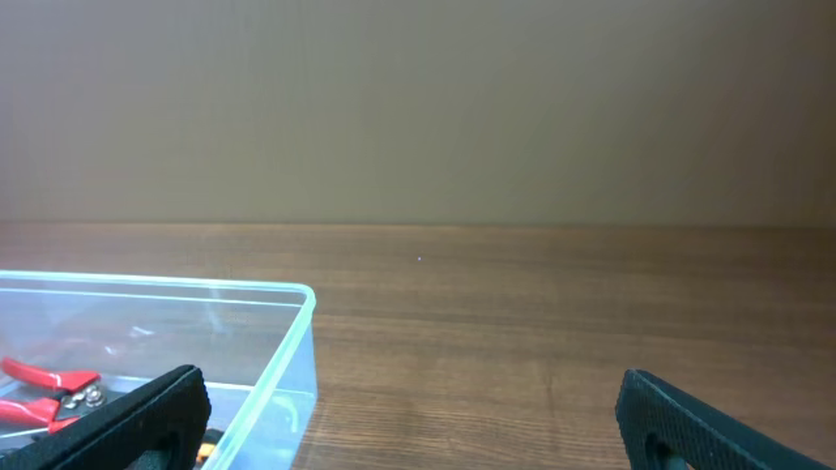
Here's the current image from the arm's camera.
Q: From the jaws, how far left or right is the container at (123,327)?
A. right by 24.2 cm B. left by 24.2 cm
A: B
Q: Would you say the red pliers at (54,411) is less than 20 cm from the gripper's fingertips?
A. No B. Yes
A: A
Q: How far past the fingertips, in the pointing direction, is the container at (123,327)?
A. 79.9 cm B. 21.1 cm C. 41.0 cm D. 155.5 cm
A: B
